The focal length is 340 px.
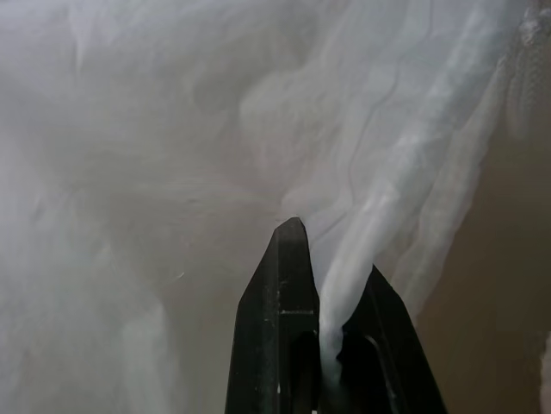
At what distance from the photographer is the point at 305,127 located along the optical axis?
11.2cm

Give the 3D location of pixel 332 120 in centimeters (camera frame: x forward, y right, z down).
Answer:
(11.0, 1.8, -2.9)

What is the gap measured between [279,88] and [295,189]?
0.120 ft

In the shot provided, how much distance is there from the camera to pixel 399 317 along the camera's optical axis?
6.3cm

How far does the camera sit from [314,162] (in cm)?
10.9

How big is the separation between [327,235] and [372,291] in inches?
0.68

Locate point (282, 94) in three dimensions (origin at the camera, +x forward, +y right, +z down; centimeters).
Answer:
(11.7, 0.2, -3.9)

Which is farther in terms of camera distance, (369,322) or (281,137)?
(281,137)

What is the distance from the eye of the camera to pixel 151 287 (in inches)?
3.94

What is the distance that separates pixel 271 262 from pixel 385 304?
23mm

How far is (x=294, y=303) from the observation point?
0.204 ft

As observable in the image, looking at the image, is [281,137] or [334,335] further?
[281,137]

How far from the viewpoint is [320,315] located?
0.215ft

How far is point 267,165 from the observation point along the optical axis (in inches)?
4.42

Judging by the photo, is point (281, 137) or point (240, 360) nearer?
point (240, 360)

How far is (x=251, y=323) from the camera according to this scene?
61mm

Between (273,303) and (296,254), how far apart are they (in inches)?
0.48

